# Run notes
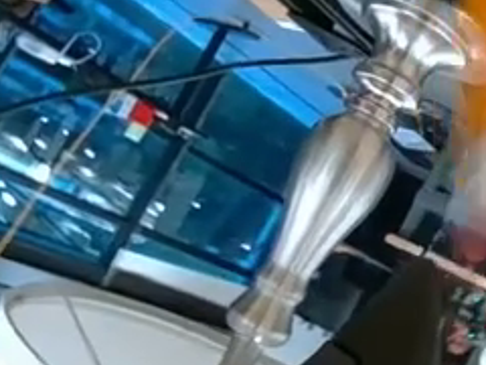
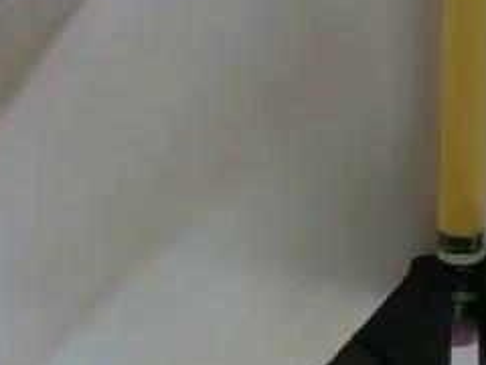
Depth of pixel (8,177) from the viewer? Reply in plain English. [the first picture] The distance between the lens and pixel (8,177) is 3.96 meters.
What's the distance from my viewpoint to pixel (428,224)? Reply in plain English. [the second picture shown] The depth of pixel (428,224) is 0.10 meters.
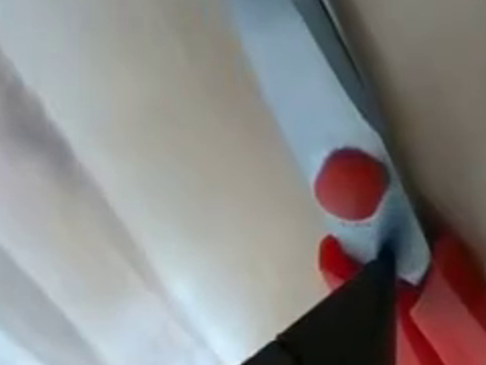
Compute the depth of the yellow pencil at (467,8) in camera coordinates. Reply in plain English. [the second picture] From the lens, the yellow pencil at (467,8) is about 0.09 meters away.
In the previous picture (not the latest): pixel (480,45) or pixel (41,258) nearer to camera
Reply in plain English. Between pixel (480,45) and pixel (41,258), the one that comes first in depth is pixel (480,45).
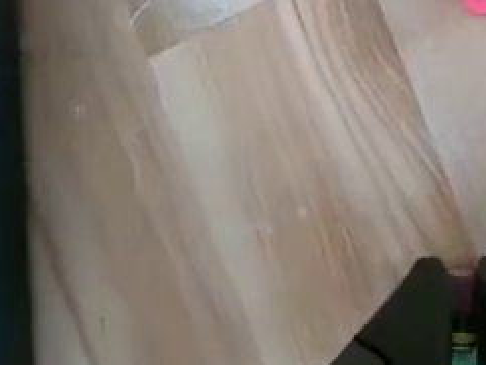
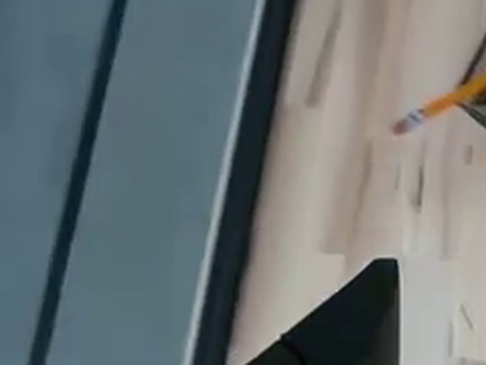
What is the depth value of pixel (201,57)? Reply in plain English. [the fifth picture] Pixel (201,57) is at a depth of 1.88 meters.
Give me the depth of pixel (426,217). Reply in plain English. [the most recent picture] From the look of it, pixel (426,217) is 0.45 meters from the camera.
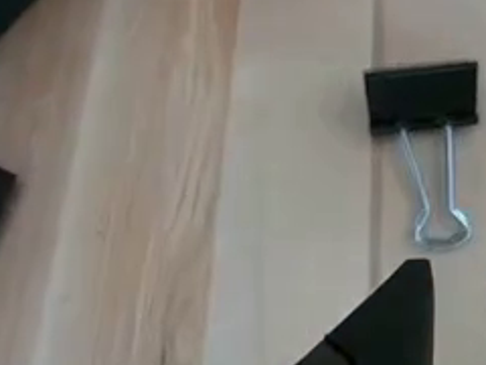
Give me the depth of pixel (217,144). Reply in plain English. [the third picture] The scene depth at pixel (217,144) is 0.11 meters.
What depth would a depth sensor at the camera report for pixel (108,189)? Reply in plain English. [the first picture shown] Measured from the camera, pixel (108,189) is 4.14 meters away.
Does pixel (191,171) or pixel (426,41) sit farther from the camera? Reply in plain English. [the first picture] From the camera's viewpoint, the farther of pixel (191,171) and pixel (426,41) is pixel (191,171).
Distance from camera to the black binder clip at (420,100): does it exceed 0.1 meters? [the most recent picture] yes
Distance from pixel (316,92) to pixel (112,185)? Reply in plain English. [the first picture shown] The distance of pixel (112,185) from pixel (316,92) is about 1.34 meters.
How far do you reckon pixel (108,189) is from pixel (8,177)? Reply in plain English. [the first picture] The real-world distance between pixel (108,189) and pixel (8,177) is approximately 0.51 meters.
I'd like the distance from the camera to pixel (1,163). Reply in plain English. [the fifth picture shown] Pixel (1,163) appears at a camera distance of 2.38 meters.
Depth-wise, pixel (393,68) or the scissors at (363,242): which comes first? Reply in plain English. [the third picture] Between pixel (393,68) and the scissors at (363,242), the lens is nearest to pixel (393,68).
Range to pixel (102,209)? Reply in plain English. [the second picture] The camera is separated from pixel (102,209) by 0.11 meters.
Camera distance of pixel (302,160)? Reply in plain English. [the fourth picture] The distance between the camera and pixel (302,160) comes out to 0.10 meters.
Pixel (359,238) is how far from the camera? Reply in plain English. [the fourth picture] The range from the camera to pixel (359,238) is 0.09 meters.
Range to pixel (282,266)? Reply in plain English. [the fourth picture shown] Looking through the camera, pixel (282,266) is about 0.10 meters away.
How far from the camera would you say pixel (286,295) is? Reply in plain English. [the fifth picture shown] The distance from the camera to pixel (286,295) is 0.52 meters.
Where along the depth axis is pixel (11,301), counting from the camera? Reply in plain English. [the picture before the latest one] Pixel (11,301) is at a depth of 2.18 meters.
